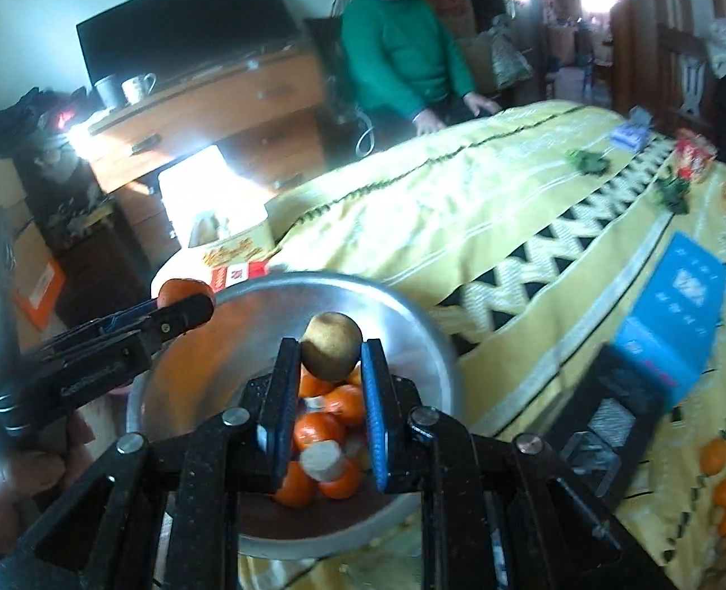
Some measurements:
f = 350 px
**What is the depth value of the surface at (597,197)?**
around 21.0in

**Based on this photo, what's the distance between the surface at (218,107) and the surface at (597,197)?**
around 39.6in

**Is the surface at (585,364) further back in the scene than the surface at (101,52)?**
no

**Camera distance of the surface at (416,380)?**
around 12.3in

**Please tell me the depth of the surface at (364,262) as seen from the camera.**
around 19.2in

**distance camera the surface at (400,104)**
around 39.7in

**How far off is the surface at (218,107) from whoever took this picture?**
around 33.3in

